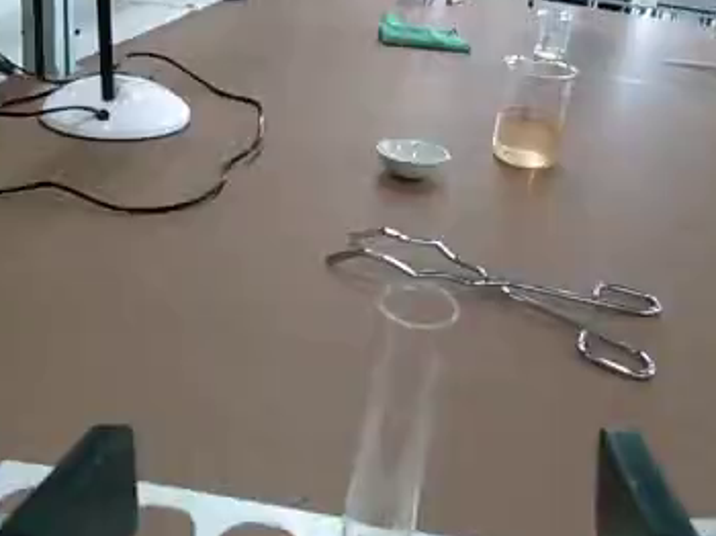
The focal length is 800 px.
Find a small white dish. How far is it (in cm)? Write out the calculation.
Position in the image: (408, 158)
Endpoints: (381, 160), (449, 160)
Size in the image = 449 - 381 = 68 px
Physical size ~ 6.1 cm
Distance = focal length * physical size / size in the image = 800 * 6.1 / 68 = 71.8 cm
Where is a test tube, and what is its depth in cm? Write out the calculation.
Position in the image: (418, 311)
Endpoints: (358, 440), (428, 452)
Size in the image = sqrt((428 - 358)**2 + (452 - 440)**2) = 71 px
Physical size ~ 2.0 cm
Distance = focal length * physical size / size in the image = 800 * 2.0 / 71 = 22.5 cm
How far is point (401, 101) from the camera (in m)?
0.964
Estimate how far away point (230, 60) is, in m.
1.051
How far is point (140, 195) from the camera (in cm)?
62.2
